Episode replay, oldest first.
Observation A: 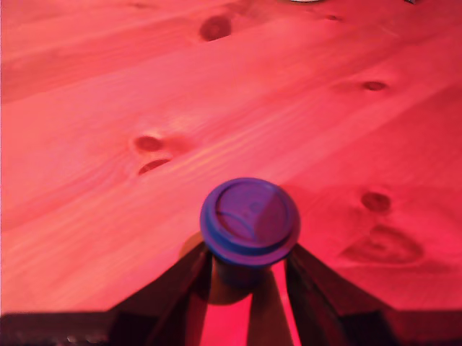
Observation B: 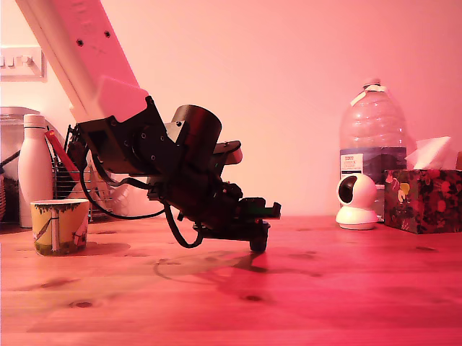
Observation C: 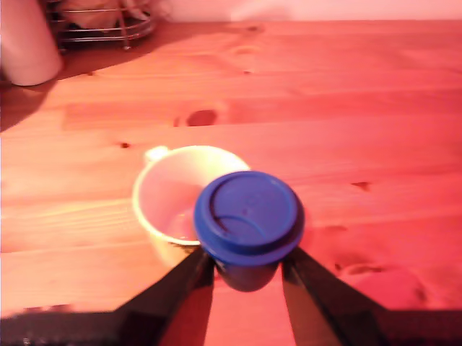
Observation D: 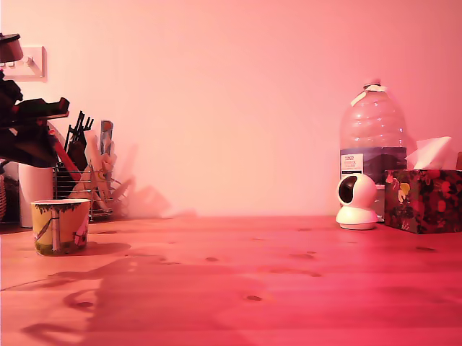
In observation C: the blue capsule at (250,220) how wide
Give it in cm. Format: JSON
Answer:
{"answer_cm": 3.1}
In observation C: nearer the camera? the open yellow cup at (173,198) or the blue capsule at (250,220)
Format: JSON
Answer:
{"answer": "blue capsule"}
